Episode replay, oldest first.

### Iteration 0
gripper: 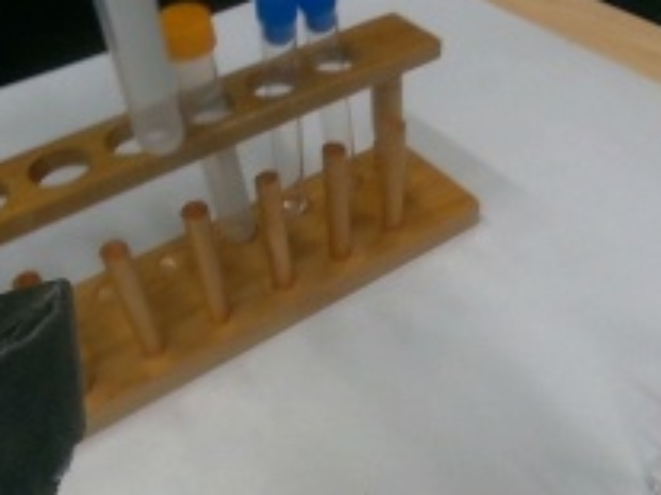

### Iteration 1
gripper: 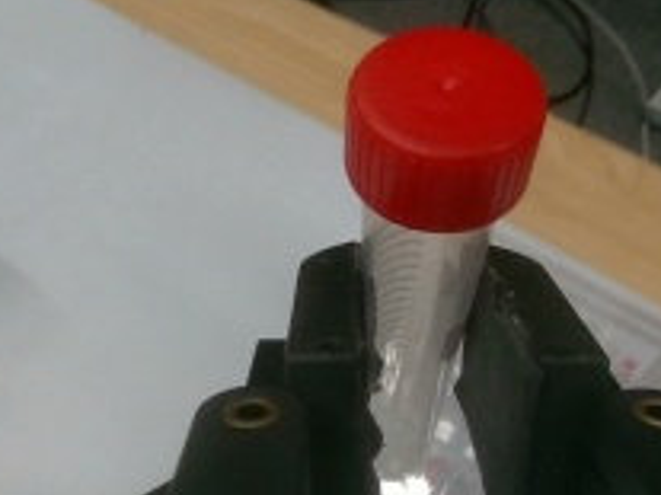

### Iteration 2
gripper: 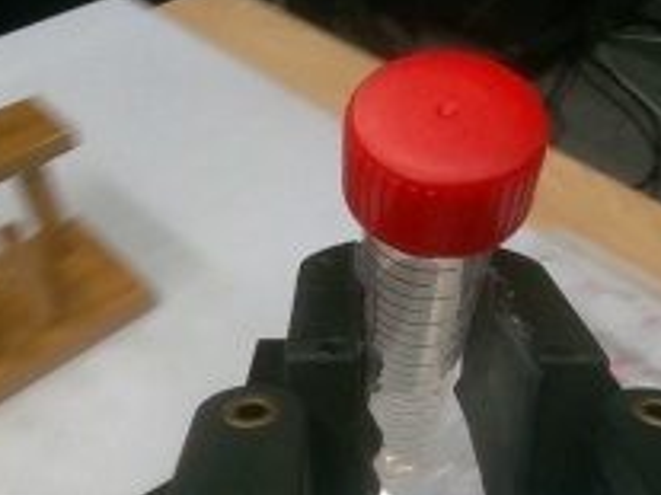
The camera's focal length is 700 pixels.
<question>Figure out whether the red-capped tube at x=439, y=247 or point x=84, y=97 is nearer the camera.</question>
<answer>red-capped tube at x=439, y=247</answer>
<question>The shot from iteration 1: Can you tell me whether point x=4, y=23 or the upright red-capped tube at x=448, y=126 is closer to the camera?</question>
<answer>upright red-capped tube at x=448, y=126</answer>
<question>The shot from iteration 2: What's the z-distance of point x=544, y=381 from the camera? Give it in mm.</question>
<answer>70</answer>
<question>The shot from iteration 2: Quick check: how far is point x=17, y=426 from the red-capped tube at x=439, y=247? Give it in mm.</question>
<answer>270</answer>
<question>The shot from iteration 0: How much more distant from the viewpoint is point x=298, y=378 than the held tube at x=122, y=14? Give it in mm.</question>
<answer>95</answer>
